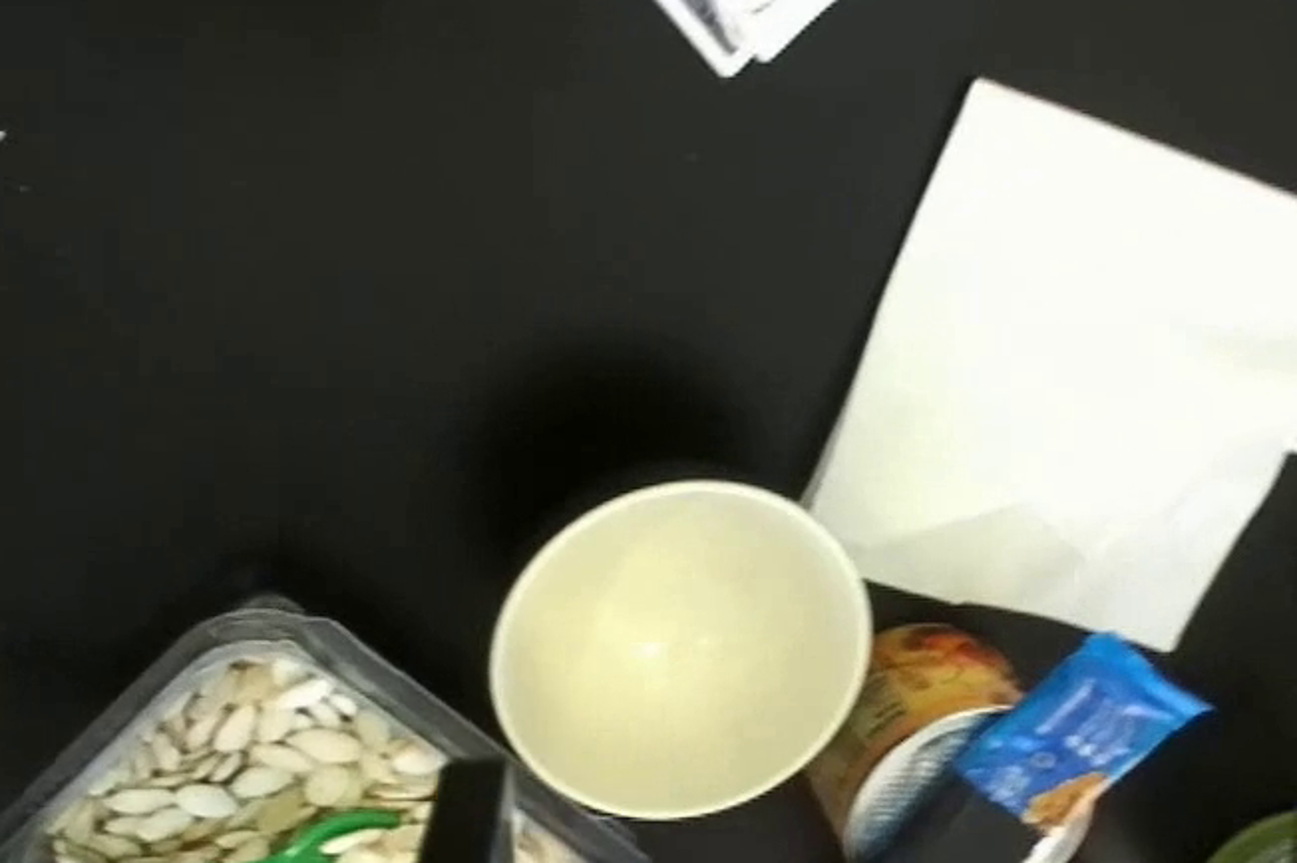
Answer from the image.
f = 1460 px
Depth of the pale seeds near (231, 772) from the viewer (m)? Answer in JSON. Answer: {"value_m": 0.446}
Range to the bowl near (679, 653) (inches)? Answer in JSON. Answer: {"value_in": 18.1}
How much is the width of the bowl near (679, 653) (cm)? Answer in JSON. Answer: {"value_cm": 11.5}
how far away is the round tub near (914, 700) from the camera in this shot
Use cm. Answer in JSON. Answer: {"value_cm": 47.7}
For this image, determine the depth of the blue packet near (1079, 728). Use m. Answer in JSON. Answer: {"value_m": 0.467}
